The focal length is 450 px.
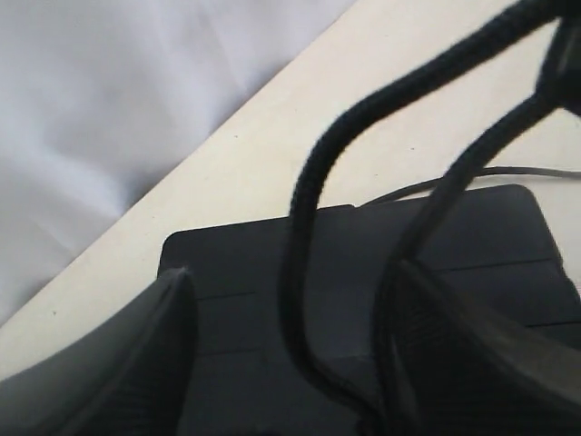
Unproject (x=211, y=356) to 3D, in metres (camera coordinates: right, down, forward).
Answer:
(-0.048, 0.098, 0.279)

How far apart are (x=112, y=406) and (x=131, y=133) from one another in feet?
1.302

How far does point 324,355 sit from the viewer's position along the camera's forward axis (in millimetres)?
261

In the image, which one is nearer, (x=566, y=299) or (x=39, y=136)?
(x=566, y=299)

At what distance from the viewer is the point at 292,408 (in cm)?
24.8

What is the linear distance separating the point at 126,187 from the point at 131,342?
407 mm

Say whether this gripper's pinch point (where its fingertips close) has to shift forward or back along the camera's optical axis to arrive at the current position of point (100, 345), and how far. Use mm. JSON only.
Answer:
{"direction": "back", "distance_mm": 41}

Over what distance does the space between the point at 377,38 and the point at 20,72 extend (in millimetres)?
398

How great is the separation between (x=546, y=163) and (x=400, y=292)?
337 millimetres

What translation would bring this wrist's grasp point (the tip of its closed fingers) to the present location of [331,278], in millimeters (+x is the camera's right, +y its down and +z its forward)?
(26, 21, 171)

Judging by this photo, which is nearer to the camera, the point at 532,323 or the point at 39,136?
the point at 532,323

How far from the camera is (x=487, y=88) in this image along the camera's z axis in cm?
45.7

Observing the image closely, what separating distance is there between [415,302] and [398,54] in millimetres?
485

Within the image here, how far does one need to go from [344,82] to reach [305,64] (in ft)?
0.223

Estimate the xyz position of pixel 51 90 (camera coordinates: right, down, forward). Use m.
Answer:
(-0.189, -0.085, 0.359)

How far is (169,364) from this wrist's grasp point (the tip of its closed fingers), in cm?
3.5

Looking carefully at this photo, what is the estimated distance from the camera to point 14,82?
1.105 feet

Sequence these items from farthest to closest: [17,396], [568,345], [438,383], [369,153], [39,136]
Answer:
[369,153]
[39,136]
[568,345]
[438,383]
[17,396]

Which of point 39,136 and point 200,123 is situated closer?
point 39,136

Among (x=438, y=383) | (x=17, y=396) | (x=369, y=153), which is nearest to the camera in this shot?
(x=17, y=396)

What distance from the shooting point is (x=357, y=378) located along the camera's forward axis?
0.824ft

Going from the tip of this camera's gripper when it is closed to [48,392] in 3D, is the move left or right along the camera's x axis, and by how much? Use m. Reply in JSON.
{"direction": "left", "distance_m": 0.035}

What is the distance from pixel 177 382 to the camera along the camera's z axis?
0.103 meters

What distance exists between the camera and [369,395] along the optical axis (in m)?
0.244

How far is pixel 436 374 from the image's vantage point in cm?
9.0

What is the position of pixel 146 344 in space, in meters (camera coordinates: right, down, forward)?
(-0.027, 0.028, 0.085)

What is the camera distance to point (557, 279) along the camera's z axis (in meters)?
0.260
